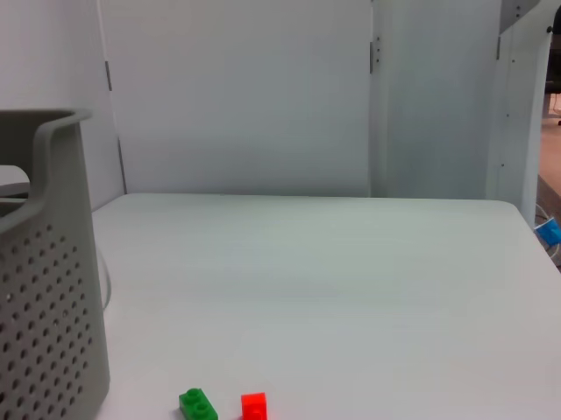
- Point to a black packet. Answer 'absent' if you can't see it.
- absent
- Give a pixel on the green block, and its distance along the optical axis in mm. Answer 'absent' if you can't see it.
- (200, 404), 343 mm
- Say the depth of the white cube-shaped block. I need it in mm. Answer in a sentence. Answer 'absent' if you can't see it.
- absent
